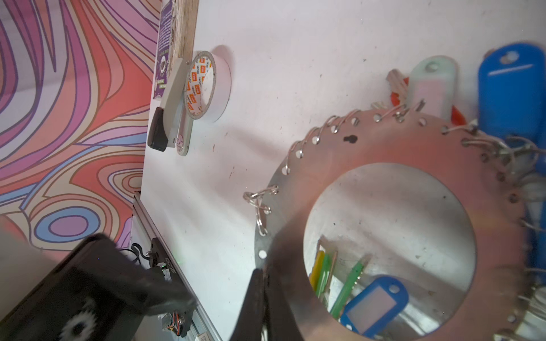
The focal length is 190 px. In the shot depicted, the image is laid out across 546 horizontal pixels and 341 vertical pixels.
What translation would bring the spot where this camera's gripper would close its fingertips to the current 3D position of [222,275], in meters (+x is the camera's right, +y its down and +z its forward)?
(-0.054, 0.091, 0.177)

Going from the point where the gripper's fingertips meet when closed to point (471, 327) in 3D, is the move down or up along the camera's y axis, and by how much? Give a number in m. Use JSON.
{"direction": "down", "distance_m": 0.023}

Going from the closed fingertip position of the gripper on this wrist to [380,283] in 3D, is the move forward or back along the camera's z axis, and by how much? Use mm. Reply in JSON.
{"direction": "forward", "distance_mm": 39}

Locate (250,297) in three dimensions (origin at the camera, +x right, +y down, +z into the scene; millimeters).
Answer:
(-4, 46, 72)

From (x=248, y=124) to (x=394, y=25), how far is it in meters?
0.157

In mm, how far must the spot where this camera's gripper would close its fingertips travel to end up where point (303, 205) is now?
42

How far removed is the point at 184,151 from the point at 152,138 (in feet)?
0.180

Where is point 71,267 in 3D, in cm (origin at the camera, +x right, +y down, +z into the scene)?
(-12.2, 5.9, 12.3)

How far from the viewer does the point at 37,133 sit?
1.361 feet

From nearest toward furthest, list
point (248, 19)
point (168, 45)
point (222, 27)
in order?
point (248, 19) < point (222, 27) < point (168, 45)

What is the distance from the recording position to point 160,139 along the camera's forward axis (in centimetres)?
31.5

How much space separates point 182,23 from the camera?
320 millimetres

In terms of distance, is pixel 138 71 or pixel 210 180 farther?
pixel 138 71

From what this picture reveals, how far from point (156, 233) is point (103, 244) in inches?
13.97

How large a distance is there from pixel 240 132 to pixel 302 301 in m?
0.191

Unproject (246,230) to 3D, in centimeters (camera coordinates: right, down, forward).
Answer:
(-1.9, 7.1, 23.7)

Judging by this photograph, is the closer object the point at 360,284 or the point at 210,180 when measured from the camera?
the point at 360,284

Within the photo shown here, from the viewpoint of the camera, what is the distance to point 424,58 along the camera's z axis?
12.3 cm

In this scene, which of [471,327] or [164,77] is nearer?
[471,327]

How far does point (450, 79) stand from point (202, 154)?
11.46 inches

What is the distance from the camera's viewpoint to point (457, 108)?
0.370 feet

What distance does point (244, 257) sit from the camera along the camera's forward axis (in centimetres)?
23.9

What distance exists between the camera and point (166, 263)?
0.390m

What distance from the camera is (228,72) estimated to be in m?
0.260

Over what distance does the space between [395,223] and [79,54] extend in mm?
637

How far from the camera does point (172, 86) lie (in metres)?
0.302

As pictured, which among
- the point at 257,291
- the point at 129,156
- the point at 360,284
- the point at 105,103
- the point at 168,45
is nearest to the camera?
the point at 257,291
